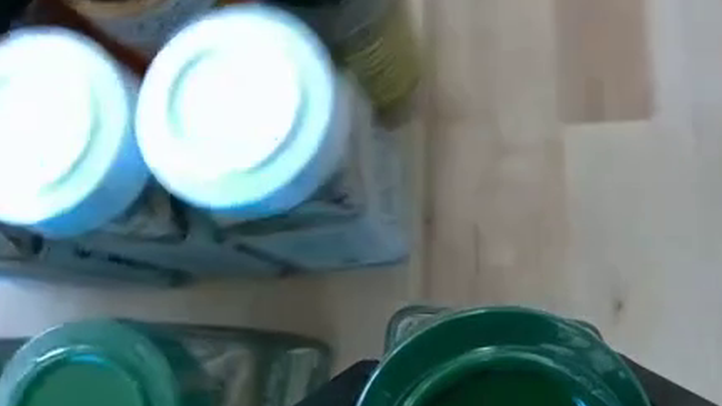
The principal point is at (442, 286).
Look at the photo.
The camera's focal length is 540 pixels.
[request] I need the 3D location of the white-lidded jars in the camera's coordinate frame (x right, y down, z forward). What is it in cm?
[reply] (-4.2, -3.7, 11.3)
